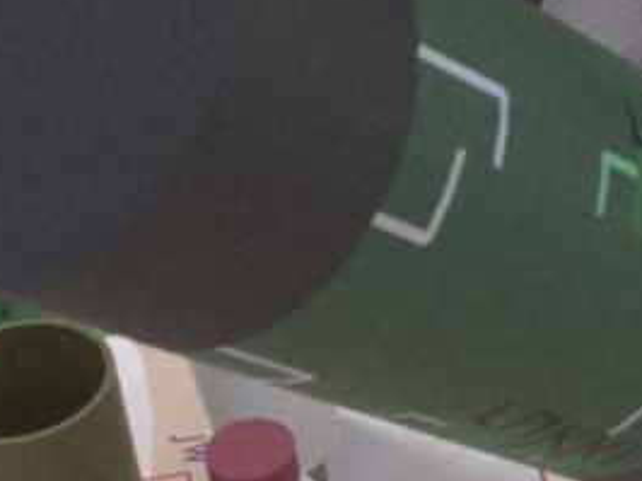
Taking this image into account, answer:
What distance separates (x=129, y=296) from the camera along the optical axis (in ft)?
1.074

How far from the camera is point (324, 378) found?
36.6cm

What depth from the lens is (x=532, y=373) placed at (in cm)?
38.2

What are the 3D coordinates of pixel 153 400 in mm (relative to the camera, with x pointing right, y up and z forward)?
(-68, -64, 939)

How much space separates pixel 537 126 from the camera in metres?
0.362

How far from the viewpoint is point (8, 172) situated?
0.329m

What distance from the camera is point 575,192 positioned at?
14.53 inches

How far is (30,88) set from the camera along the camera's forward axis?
331 millimetres

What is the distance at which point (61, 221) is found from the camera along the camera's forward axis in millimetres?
320

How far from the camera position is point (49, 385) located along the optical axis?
0.860m

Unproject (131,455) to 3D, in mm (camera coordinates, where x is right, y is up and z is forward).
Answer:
(-68, -77, 834)
